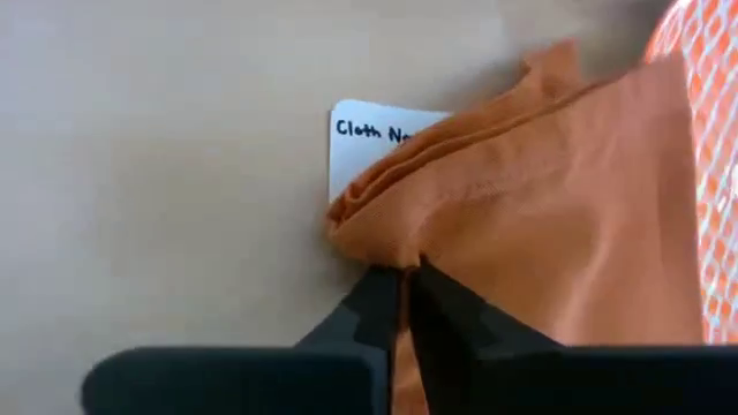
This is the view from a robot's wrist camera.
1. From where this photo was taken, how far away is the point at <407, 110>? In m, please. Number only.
0.114
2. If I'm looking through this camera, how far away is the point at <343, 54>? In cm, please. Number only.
10.5
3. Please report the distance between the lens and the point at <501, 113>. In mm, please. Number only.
125
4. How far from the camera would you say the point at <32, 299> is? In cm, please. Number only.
7.6
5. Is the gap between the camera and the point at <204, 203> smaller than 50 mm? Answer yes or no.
no
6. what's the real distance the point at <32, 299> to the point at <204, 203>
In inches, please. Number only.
1.5
